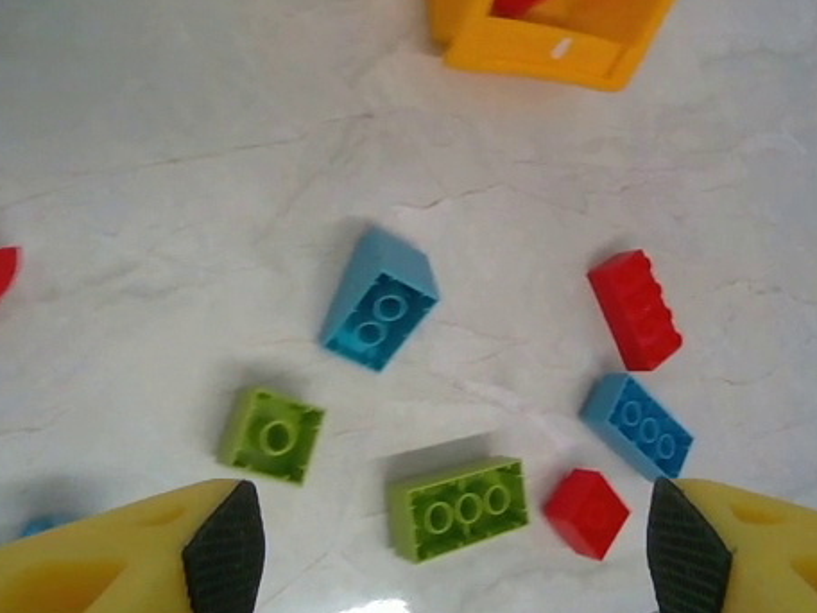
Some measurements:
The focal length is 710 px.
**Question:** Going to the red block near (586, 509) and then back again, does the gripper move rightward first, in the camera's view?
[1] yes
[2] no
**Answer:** 1

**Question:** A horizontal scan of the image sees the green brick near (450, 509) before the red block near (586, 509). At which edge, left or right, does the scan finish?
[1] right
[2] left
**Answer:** 1

